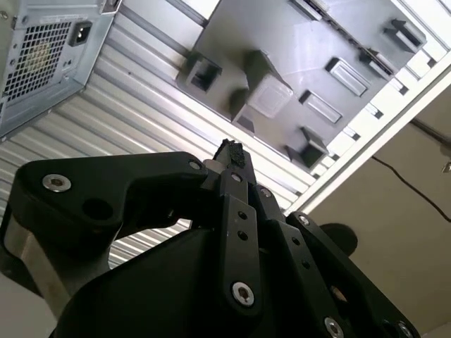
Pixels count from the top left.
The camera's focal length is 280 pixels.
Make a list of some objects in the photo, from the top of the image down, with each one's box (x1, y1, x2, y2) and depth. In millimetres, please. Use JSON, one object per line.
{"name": "metal computer case", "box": [0, 0, 121, 137], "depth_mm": 243}
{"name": "gray metal panel", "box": [178, 0, 414, 152], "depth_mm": 318}

